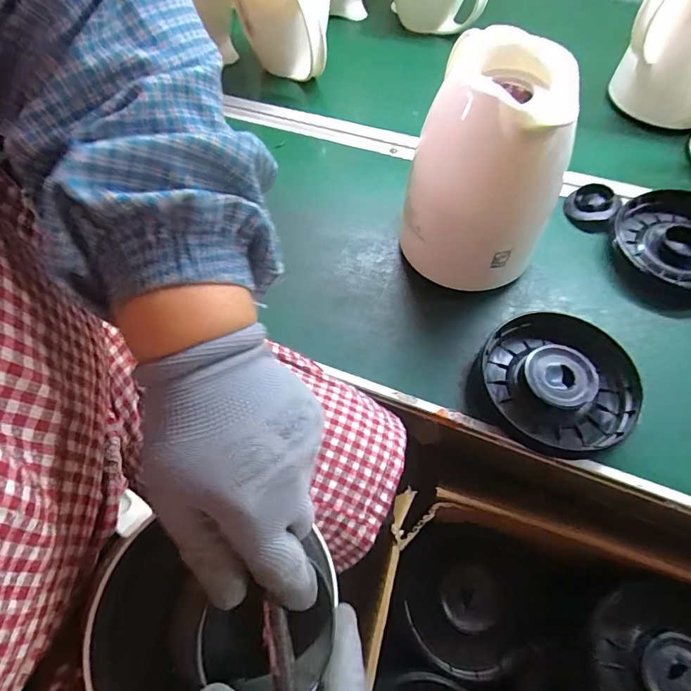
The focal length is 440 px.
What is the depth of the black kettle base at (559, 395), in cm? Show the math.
Opposite edges: (479, 380), (641, 380)
True size ~ 15.2 cm
Apparent size = 641 - 479 = 162 px
Distance from the camera = focal length * true size / apparent size = 440 * 15.2 / 162 = 41.3 cm
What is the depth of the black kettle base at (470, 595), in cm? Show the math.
Opposite edges: (471, 525), (471, 684)
True size ~ 17.0 cm
Apparent size = 684 - 525 = 159 px
Distance from the camera = focal length * true size / apparent size = 440 * 17.0 / 159 = 47.0 cm
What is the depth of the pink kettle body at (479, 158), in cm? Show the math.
Opposite edges: (532, 34), (447, 288)
True size ~ 26.2 cm
Apparent size = sqrt((532 - 447)**2 + (288 - 34)**2) = 268 px
Distance from the camera = focal length * true size / apparent size = 440 * 26.2 / 268 = 43.0 cm
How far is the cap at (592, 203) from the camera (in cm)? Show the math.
Opposite edges: (563, 203), (621, 203)
True size ~ 6.9 cm
Apparent size = 621 - 563 = 58 px
Distance from the camera = focal length * true size / apparent size = 440 * 6.9 / 58 = 52.3 cm
